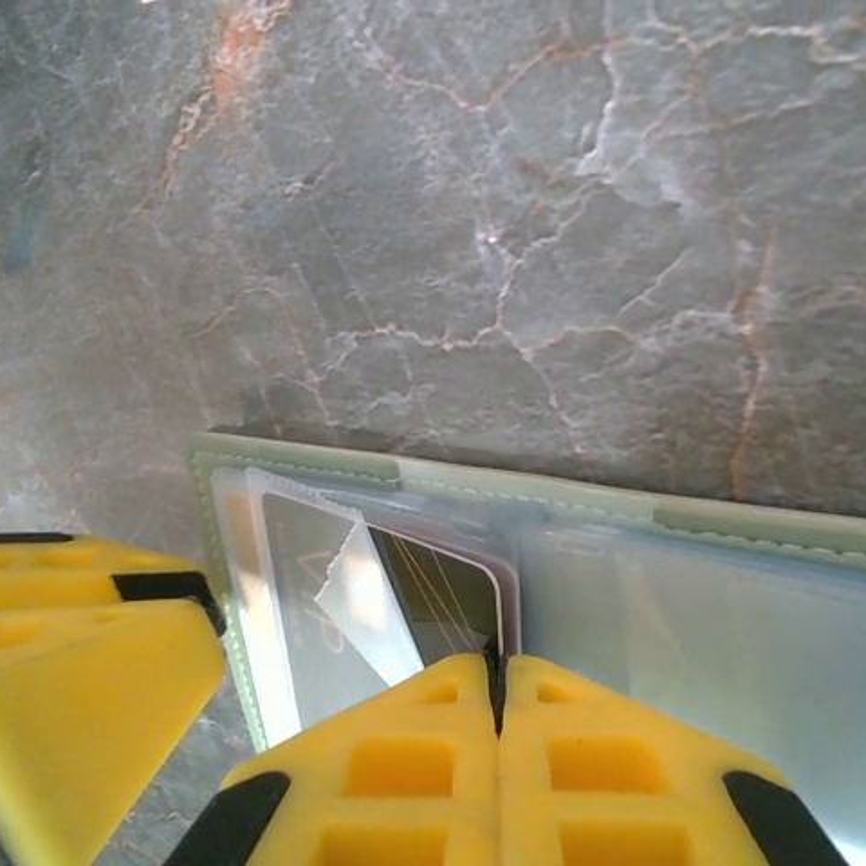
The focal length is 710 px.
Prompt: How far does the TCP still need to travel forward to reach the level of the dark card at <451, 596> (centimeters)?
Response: 1.4 centimeters

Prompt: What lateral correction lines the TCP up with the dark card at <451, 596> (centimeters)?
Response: 0.8 centimeters left

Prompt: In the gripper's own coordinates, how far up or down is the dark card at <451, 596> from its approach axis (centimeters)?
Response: 0.5 centimeters up

